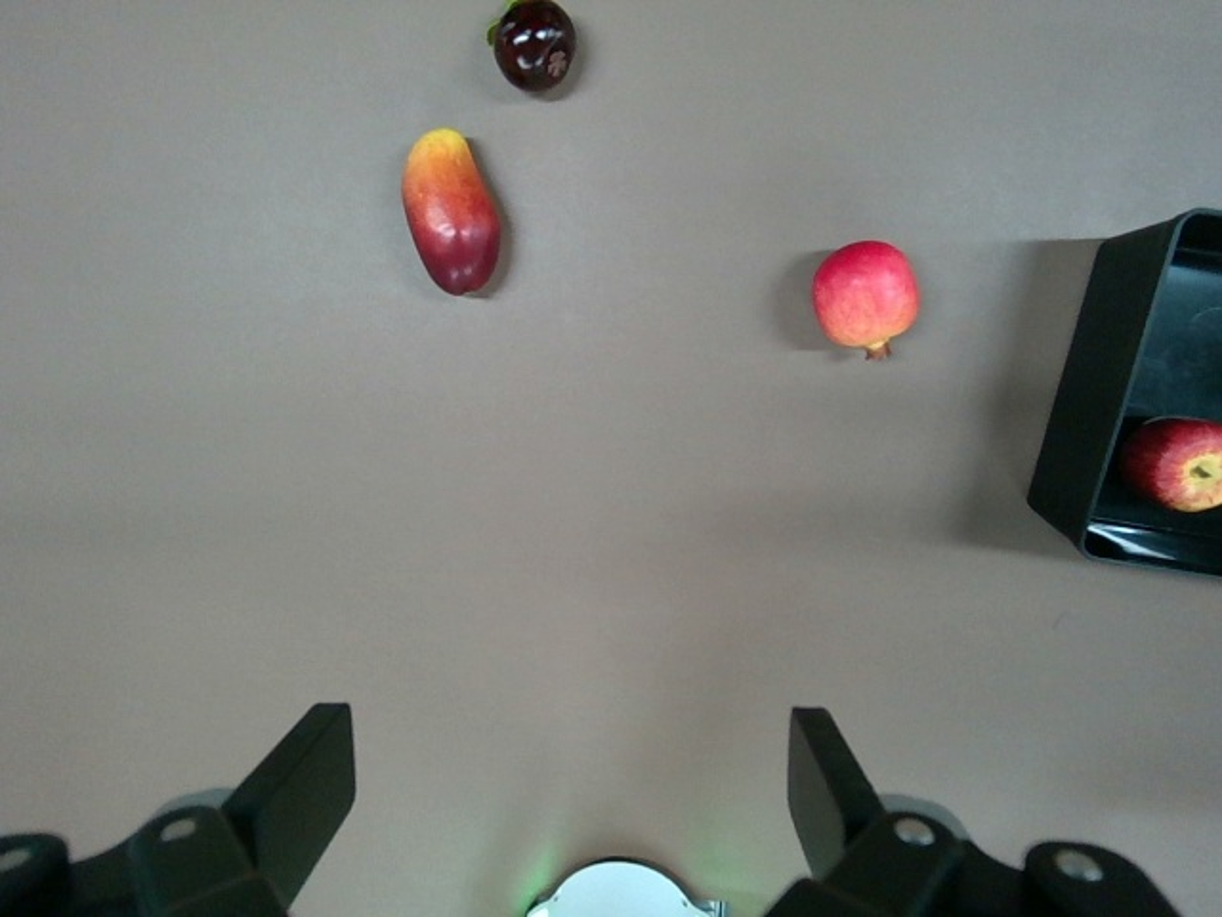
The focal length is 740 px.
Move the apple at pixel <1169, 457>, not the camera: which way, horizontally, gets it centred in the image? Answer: left
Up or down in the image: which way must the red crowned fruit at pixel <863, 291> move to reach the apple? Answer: down
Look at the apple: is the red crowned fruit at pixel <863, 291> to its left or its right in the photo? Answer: left
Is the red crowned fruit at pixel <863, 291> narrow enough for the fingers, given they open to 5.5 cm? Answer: no
